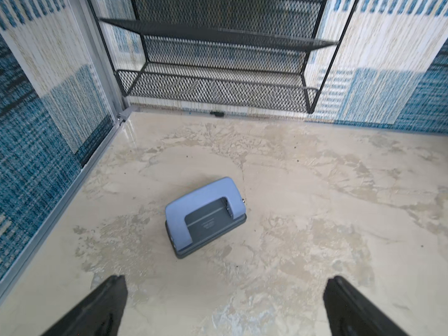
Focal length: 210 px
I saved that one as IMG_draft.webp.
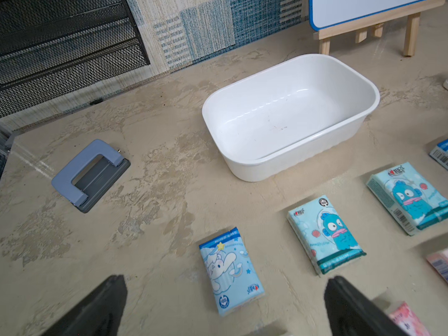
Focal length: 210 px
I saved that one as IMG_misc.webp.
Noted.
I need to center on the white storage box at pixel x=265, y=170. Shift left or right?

right

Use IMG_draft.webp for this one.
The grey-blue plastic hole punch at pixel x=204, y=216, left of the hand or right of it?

left

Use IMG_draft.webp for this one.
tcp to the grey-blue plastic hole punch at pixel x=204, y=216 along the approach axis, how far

approximately 16.2 cm

